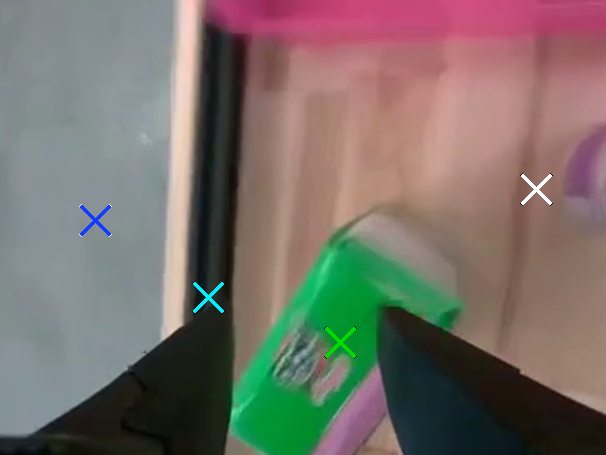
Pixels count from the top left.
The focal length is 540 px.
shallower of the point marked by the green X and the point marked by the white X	The point marked by the green X.
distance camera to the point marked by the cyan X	11 inches.
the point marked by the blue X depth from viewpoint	49 inches.
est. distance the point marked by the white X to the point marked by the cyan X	7 inches.
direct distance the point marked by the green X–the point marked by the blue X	47 inches.
